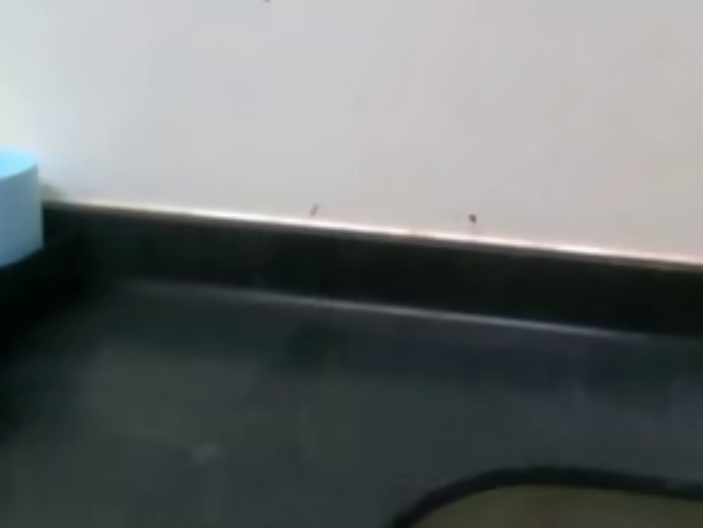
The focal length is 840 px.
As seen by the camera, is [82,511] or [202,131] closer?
[82,511]

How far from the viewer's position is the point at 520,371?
1.465 feet

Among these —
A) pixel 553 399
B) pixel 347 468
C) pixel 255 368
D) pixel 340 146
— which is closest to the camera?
pixel 347 468

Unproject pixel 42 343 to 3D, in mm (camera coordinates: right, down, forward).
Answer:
(-168, 45, 504)

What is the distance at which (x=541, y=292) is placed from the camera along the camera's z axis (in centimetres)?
49.6

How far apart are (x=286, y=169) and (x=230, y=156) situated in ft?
0.122

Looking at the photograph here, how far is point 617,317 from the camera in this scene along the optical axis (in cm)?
48.3

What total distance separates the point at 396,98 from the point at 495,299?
134 millimetres

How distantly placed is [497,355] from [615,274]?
8.8cm

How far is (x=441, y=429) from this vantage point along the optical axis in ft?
1.307

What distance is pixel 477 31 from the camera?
48.0 centimetres

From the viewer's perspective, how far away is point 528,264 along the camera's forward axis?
1.624ft

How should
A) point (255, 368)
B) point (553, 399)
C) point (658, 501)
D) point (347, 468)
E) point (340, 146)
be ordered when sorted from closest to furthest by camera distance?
point (658, 501) → point (347, 468) → point (553, 399) → point (255, 368) → point (340, 146)

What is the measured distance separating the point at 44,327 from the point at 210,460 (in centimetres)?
18.0

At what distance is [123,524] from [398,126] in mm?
275

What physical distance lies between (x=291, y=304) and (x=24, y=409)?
161mm

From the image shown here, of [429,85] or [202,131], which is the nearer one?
[429,85]

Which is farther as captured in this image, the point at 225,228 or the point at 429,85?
the point at 225,228

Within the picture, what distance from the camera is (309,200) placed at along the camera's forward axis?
1.795 feet

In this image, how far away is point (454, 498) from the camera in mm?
349

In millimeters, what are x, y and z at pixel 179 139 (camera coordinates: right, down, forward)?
(-103, -77, 561)

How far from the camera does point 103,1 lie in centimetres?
54.6

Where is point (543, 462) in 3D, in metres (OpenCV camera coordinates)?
(0.088, 0.090, 0.367)
